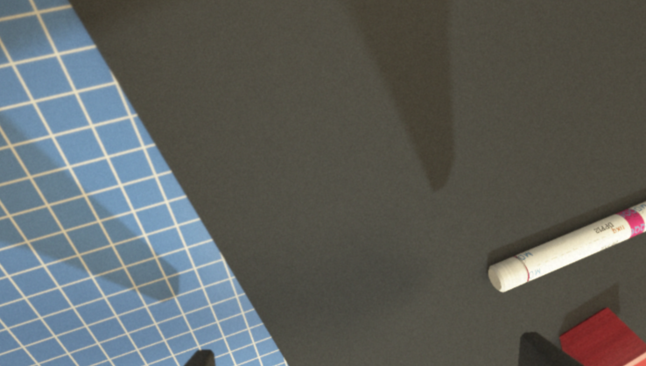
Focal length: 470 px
Prompt: For the pen near (598,235) and the spot at (129,300), how much farther from the camera is the first?
[a] 4 cm [b] 2 cm [c] 9 cm [d] 1 cm
Response: [a] 4 cm

Prompt: Depth to the block near (609,349), please.
[a] 21 cm [b] 86 cm [c] 43 cm
Response: [a] 21 cm

Prompt: Relative to the camera, is the spot at (36,26) farther off than the spot at (625,334)?
[a] No [b] Yes
Response: [a] No

